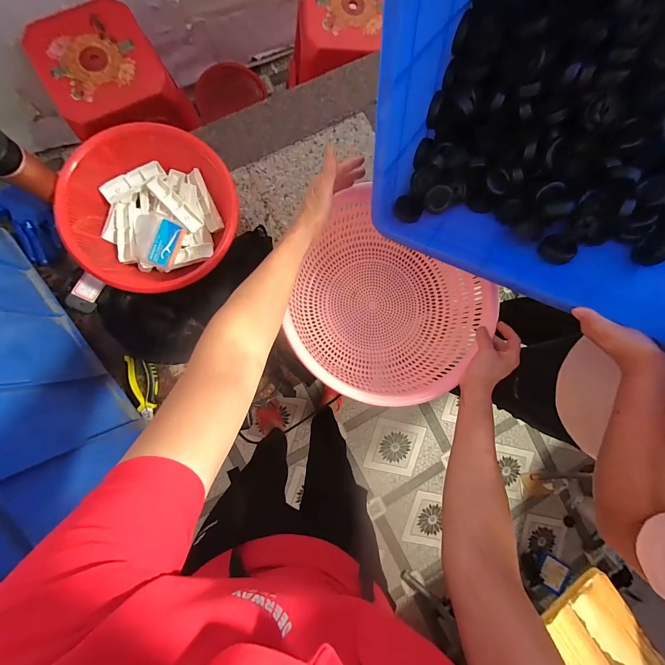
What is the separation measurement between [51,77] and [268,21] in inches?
33.08

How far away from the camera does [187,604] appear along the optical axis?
0.485 feet

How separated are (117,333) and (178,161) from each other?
0.365 metres

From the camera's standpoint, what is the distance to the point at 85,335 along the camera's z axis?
590 millimetres

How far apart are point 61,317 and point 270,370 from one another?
1.364 ft

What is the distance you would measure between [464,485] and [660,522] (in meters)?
0.200

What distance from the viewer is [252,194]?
0.651m

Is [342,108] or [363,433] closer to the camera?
[342,108]

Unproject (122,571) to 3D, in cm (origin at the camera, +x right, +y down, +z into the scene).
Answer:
(-10.1, 11.5, 14.5)

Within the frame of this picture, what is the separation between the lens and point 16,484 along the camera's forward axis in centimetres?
32.0

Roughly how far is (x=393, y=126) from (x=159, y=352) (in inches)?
22.24

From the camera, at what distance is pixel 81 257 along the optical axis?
1.739ft

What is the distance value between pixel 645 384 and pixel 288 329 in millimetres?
481

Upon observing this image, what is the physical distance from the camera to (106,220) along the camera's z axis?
57.3 centimetres

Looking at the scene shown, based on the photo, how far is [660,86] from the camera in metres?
0.378

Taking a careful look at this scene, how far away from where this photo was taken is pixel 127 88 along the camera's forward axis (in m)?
0.823

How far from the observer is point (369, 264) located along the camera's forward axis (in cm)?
67.3

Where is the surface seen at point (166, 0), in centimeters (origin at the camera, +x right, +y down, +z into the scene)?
(-52.2, -104.7, 95.0)

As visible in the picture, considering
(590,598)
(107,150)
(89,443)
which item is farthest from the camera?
(590,598)

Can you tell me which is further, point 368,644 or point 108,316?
point 108,316

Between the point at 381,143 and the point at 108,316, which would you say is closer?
the point at 381,143

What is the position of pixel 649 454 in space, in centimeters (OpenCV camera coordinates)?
(39.6, 15.2, 37.7)

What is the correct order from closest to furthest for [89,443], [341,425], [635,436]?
[635,436], [89,443], [341,425]
